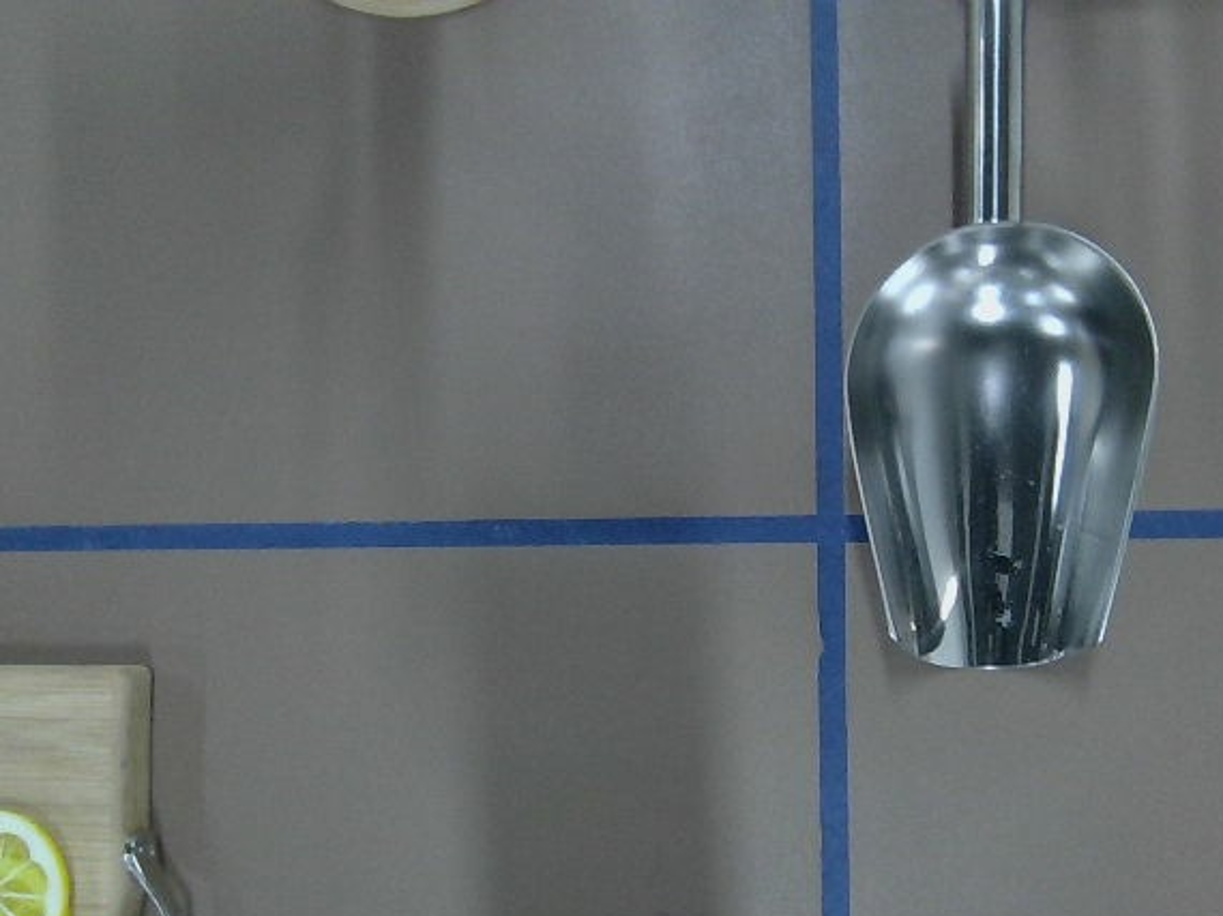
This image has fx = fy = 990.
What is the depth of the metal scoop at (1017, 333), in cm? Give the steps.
True span ≈ 9.1 cm
Edge pixels: (857, 333), (1153, 333)
Apparent span = 1153 - 857 = 296 px
Depth = focal length * true span / apparent span = 990 * 9.1 / 296 = 30.4 cm
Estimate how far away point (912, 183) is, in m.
0.36
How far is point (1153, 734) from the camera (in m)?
0.34
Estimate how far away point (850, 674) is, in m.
0.35
